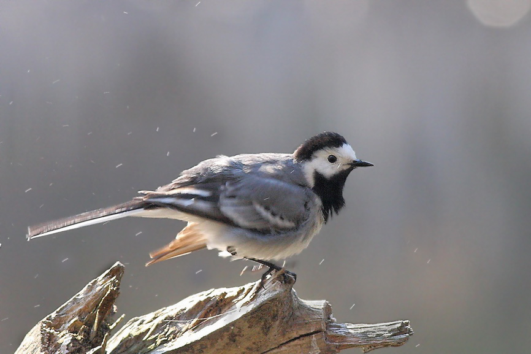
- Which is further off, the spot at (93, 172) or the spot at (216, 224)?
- The spot at (93, 172)
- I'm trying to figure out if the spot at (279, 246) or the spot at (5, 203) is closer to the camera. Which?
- The spot at (279, 246)
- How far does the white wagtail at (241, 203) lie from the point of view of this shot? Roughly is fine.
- Roughly 35 centimeters
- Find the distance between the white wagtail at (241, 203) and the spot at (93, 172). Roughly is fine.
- Roughly 17 centimeters
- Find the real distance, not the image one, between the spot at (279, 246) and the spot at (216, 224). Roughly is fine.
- Roughly 3 centimeters
